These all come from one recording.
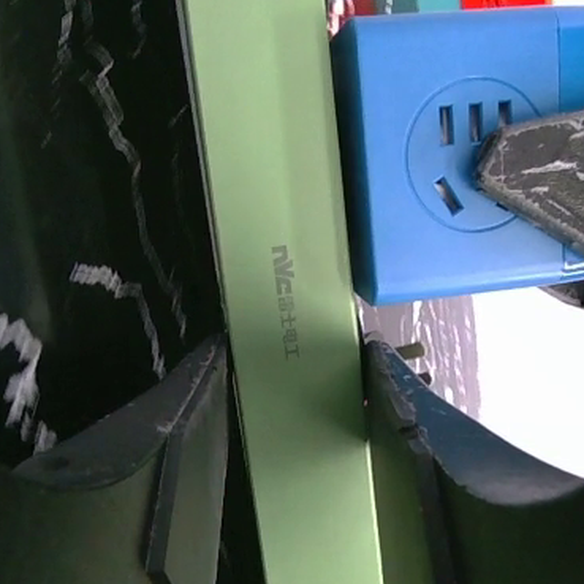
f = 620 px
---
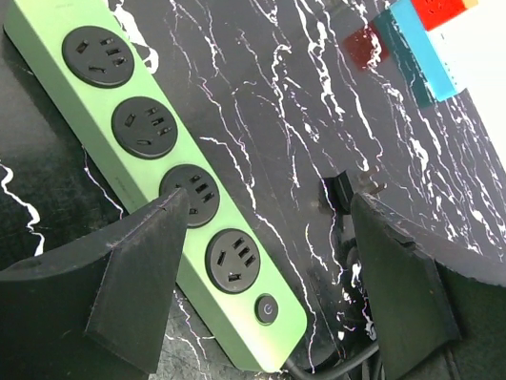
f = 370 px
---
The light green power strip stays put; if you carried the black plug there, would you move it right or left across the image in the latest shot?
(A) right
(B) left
B
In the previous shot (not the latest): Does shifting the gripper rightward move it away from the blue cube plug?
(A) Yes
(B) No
B
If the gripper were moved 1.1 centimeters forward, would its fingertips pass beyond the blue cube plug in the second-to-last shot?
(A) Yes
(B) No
B
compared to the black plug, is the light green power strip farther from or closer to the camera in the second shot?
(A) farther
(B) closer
B
